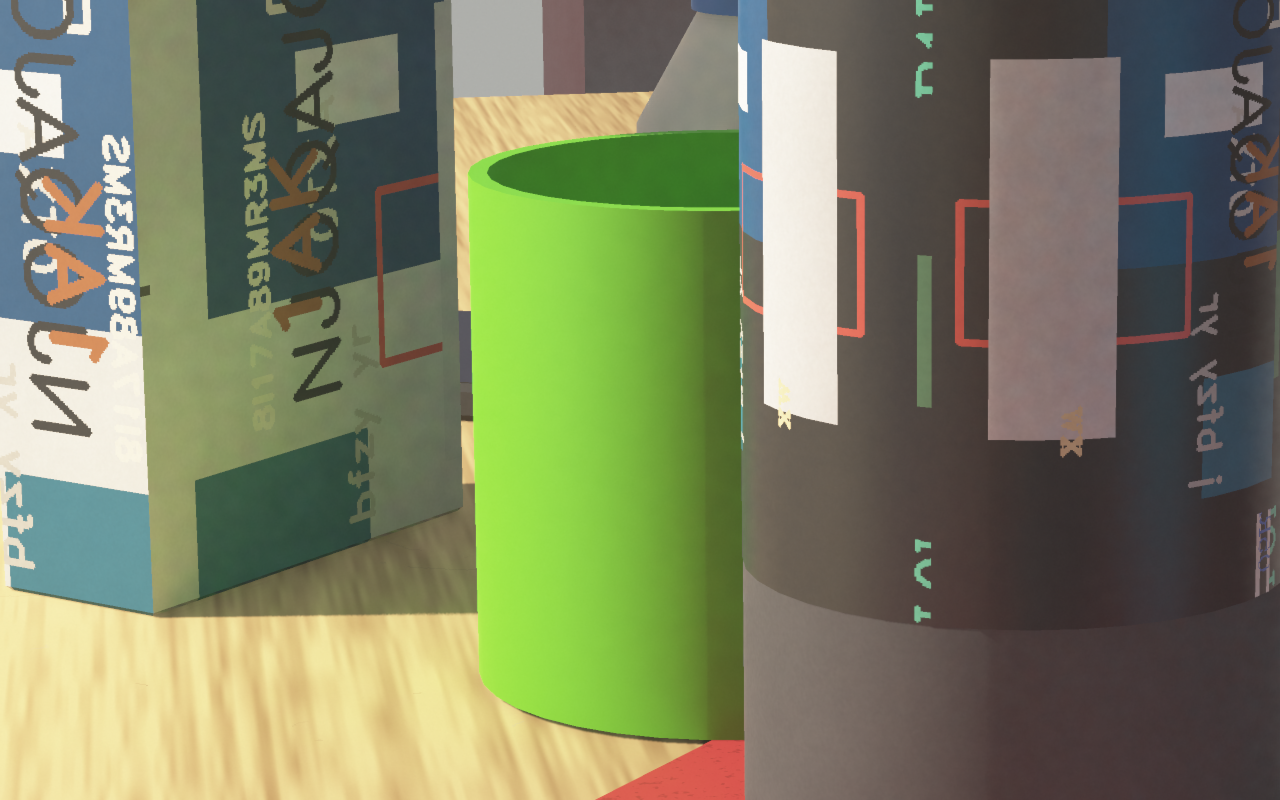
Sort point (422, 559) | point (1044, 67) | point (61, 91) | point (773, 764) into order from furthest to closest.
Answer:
point (422, 559) > point (61, 91) > point (773, 764) > point (1044, 67)

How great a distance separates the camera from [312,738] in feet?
1.97

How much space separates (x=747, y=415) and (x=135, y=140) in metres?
0.16

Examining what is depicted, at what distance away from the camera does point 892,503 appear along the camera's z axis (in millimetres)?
508

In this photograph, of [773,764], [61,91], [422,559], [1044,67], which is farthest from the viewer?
[422,559]

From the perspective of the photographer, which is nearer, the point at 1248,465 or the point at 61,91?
the point at 1248,465

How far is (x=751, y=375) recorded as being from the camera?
529mm

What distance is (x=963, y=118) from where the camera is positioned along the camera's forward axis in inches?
19.44

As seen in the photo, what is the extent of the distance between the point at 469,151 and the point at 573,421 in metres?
0.59

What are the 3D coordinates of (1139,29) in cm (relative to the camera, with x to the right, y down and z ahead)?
(6.3, -4.7, 49.2)

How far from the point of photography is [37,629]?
664 mm

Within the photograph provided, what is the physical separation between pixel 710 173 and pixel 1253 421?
0.16 metres

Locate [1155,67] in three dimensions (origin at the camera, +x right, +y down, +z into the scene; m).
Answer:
(0.065, -0.042, 0.494)

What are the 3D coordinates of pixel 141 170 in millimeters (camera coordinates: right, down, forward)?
(-84, -39, 655)

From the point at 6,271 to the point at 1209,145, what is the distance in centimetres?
25.3

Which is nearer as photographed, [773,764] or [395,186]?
[773,764]

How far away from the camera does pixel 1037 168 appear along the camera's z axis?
19.43 inches

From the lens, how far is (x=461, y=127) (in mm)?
1228

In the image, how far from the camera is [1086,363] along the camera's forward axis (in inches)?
19.66

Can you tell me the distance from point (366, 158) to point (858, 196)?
21.7 centimetres

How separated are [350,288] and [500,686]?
0.11 meters

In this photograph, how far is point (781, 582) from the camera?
1.724ft
